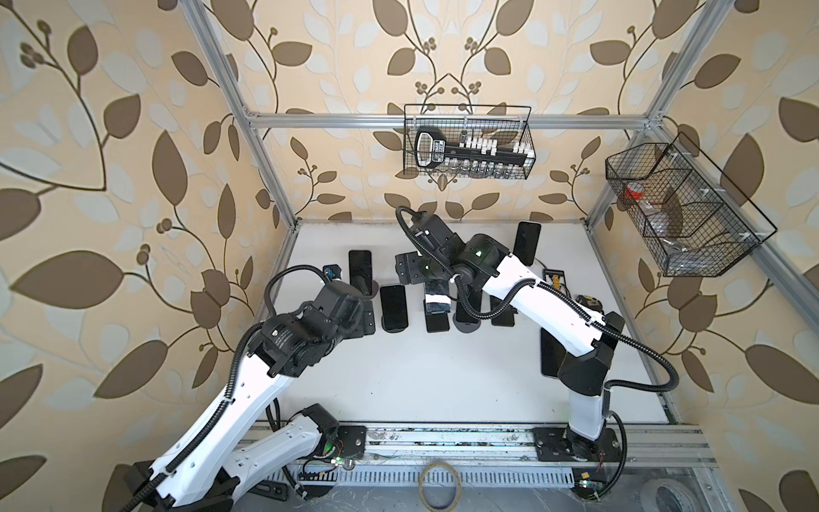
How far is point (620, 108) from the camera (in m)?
0.921
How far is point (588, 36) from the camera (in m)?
0.782
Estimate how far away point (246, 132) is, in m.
0.951
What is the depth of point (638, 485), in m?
0.698
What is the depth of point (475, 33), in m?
0.781
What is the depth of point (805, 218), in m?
0.563
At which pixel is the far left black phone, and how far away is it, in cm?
(360, 266), 97.3 cm
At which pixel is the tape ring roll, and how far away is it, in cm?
(457, 480), 70.3 cm
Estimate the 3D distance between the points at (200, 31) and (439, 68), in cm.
58.9
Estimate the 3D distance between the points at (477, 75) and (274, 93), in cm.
57.3
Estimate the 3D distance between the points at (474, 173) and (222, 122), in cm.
71.6
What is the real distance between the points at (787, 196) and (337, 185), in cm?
114.7
